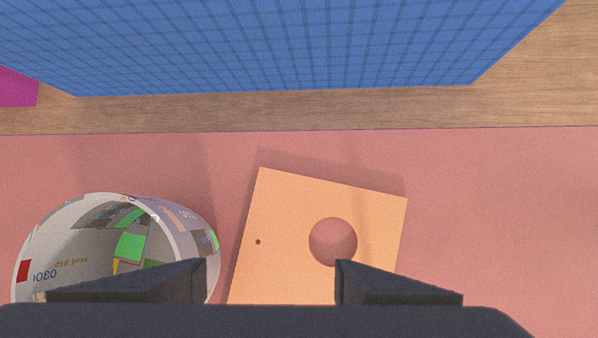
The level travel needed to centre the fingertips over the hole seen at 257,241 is 2.2 inches.
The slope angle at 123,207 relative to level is 84 deg.
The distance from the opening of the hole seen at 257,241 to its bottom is 0.2 inches.
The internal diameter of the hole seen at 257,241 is 0.2 inches.
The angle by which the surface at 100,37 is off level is 90 deg.
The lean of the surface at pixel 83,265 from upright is 6 deg.
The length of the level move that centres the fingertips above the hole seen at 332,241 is 1.1 inches.
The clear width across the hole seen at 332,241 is 2.1 inches.
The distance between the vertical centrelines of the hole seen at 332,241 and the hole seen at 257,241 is 3.2 inches.
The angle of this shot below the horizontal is 80 deg.
